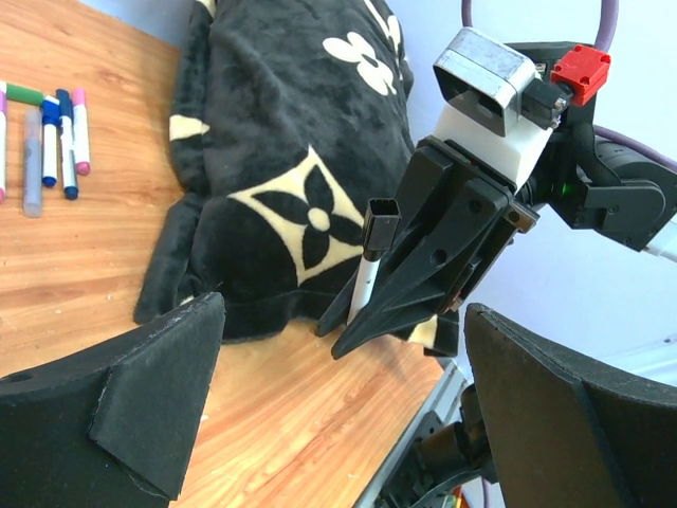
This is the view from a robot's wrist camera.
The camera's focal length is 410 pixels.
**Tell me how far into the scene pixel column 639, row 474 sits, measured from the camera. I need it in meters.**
0.062 m

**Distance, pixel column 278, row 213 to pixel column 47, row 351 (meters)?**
0.203 m

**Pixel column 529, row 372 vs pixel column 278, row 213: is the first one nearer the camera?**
yes

